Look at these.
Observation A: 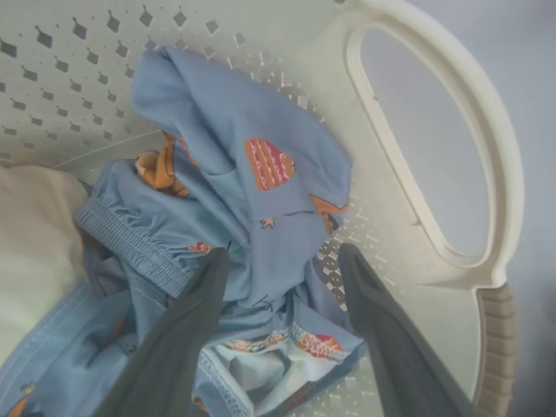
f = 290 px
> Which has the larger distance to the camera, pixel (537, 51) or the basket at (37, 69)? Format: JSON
{"value": "pixel (537, 51)"}
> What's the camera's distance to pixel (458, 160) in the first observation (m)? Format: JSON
{"value_m": 0.28}
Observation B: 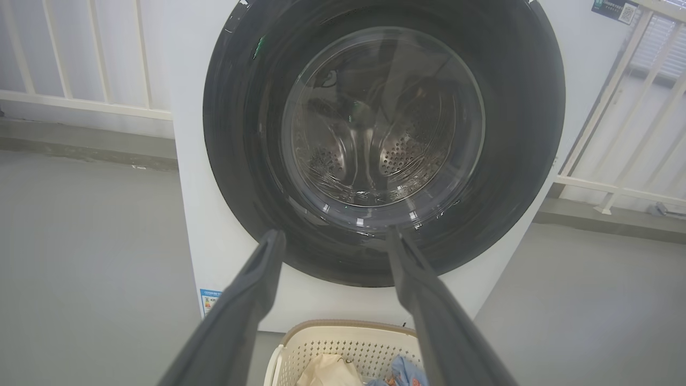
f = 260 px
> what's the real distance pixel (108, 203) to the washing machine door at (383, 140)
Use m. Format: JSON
{"value_m": 0.98}
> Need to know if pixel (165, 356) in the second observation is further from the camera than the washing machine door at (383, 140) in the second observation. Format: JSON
{"value": true}
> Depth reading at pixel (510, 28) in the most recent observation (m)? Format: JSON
{"value_m": 0.29}
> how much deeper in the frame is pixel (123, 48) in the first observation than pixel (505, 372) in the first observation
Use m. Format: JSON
{"value_m": 0.04}
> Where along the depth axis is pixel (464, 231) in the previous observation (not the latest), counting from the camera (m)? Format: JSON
{"value_m": 0.27}
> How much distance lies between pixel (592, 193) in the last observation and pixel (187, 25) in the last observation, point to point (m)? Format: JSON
{"value_m": 1.84}
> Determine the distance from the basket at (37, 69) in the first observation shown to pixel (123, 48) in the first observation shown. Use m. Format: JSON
{"value_m": 0.04}
